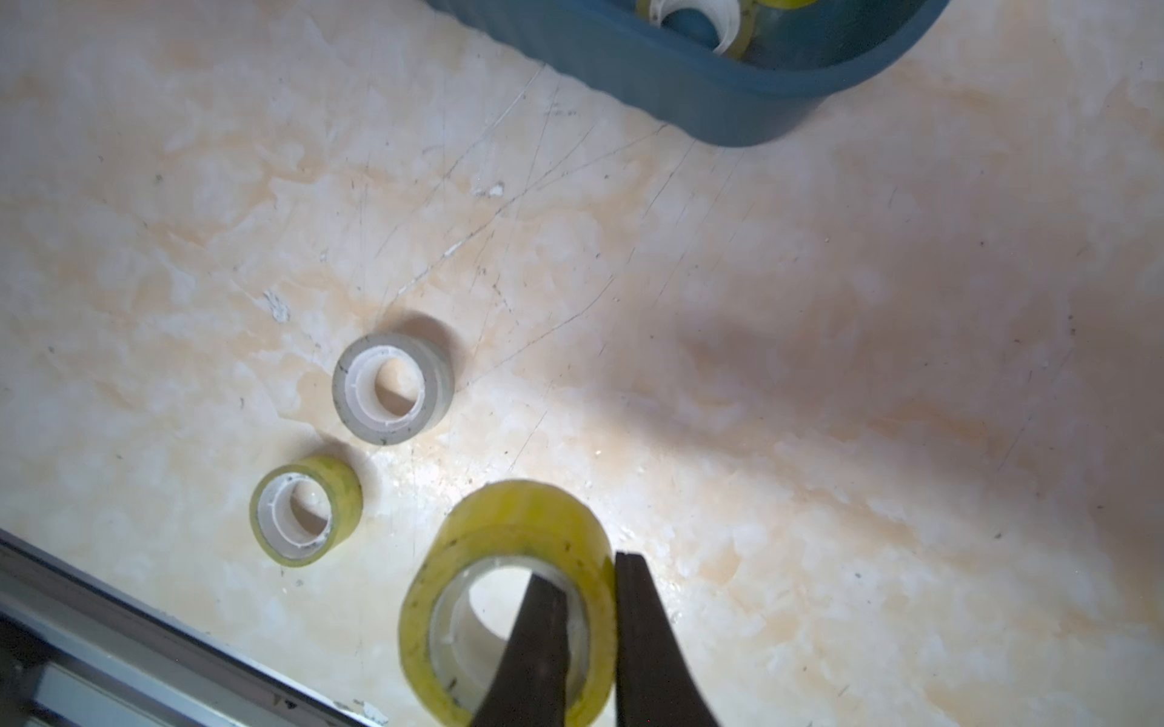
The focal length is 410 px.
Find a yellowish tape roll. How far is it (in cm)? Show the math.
Location: (296, 546)
Endpoints: (285, 466), (328, 550)
Size in the image = √((328 − 285)² + (550 − 466)²) = 94 px
Actual size ≈ 4.0 cm
Distance = focal length × actual size ÷ size in the image = 410 × 4.0 ÷ 94 = 17.4 cm
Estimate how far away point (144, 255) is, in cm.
20.2
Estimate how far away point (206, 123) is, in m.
0.20
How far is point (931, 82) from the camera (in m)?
0.18
